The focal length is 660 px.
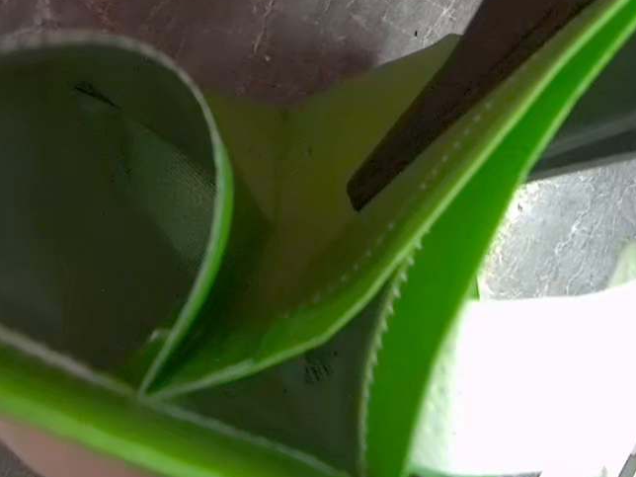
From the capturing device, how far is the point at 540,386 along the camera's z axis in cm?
9.1

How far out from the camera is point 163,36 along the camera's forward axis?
0.303 m

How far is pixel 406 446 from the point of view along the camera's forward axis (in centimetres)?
8.3

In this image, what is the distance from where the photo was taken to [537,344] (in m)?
0.090

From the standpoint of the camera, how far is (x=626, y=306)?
91mm

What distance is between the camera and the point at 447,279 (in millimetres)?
86

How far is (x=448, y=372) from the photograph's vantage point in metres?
0.090

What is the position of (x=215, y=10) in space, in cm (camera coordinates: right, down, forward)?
(-4.7, -10.1, 30.5)

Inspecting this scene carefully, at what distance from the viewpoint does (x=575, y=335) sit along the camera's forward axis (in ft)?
0.296

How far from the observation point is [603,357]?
0.302ft

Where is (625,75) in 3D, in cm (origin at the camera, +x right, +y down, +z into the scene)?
(4.7, -2.4, 9.6)
